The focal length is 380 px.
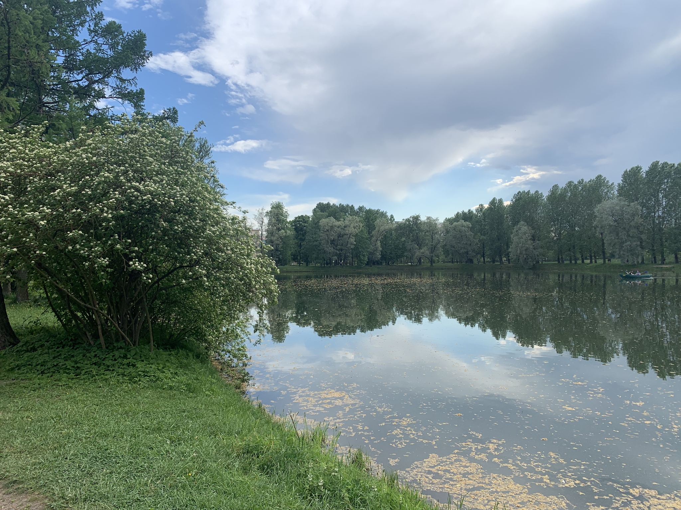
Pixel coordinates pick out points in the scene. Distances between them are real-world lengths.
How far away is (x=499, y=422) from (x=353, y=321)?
44.0 feet

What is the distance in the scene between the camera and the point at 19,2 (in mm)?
14094

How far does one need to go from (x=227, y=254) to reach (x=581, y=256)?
73.7 metres

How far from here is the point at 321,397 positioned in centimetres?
1039

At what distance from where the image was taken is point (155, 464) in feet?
16.3

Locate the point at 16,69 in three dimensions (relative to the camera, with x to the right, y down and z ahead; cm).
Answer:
(-1236, -709, 1443)

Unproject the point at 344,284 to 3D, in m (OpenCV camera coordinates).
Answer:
(0.48, 3.73, 47.47)

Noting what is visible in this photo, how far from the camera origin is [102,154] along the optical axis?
8.80 m

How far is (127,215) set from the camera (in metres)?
8.51

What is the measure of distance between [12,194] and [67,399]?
4.84 meters

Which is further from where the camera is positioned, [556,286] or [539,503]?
[556,286]

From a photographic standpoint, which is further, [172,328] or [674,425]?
[172,328]

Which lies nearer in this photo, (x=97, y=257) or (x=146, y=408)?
(x=146, y=408)

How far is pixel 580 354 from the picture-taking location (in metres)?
14.1

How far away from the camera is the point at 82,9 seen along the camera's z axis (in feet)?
63.4

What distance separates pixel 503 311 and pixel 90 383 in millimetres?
22127

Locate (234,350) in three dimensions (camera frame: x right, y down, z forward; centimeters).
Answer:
(-380, 346, 1364)

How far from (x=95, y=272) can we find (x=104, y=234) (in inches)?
42.6

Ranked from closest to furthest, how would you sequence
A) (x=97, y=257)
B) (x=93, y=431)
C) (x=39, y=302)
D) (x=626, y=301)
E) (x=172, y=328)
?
(x=93, y=431)
(x=97, y=257)
(x=172, y=328)
(x=39, y=302)
(x=626, y=301)

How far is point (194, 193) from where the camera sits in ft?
30.6

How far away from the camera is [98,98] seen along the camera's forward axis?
771 inches

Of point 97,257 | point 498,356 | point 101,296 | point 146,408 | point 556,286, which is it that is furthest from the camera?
point 556,286

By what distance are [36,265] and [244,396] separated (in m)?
5.83
